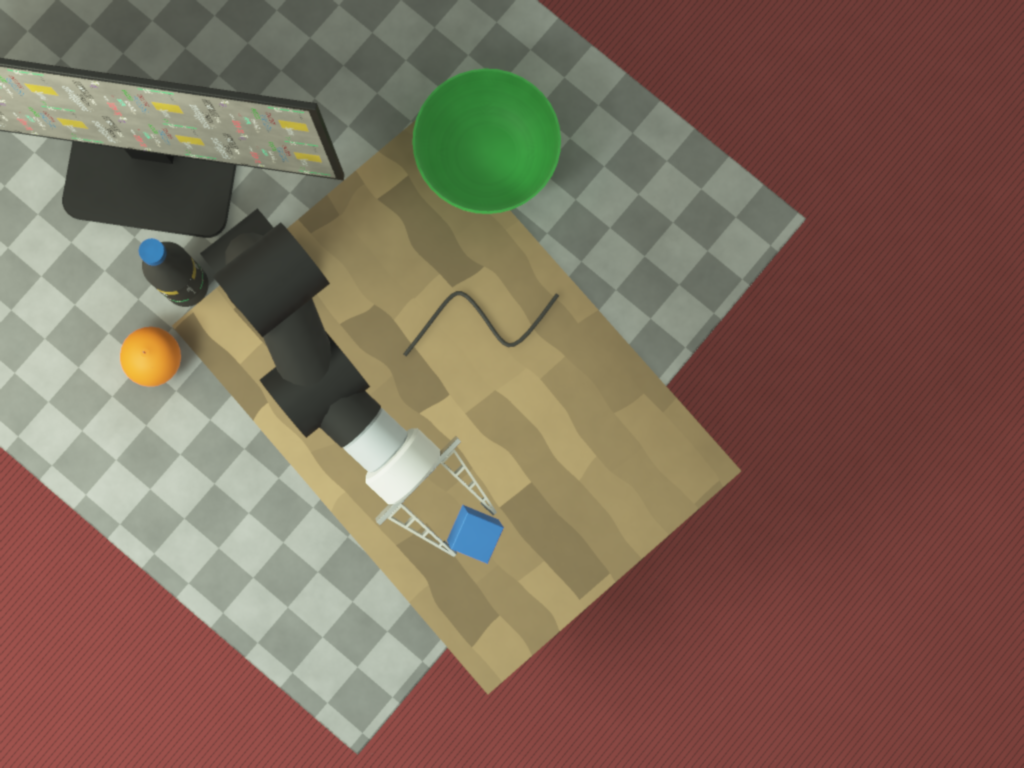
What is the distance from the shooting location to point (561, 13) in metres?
3.035

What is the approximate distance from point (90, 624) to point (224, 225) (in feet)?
2.833

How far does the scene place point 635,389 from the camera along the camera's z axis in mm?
2349

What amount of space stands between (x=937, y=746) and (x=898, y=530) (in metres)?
0.351

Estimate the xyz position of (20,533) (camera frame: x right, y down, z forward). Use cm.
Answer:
(-80.2, 24.4, 292.8)

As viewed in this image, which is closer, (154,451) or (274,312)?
(274,312)

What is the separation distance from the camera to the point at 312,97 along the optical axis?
2398mm

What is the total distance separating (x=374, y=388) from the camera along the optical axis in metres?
2.349

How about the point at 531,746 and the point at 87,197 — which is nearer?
the point at 87,197

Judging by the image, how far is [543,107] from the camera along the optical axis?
2340 millimetres

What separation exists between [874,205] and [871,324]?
0.201 m

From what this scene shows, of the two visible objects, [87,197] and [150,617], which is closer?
[87,197]

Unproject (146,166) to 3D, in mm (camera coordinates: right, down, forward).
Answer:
(-484, -288, 2376)

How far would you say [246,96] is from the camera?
76.91 inches

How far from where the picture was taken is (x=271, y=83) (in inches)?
94.50

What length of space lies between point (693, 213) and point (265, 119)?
63.3 centimetres

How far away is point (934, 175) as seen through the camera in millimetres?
3002
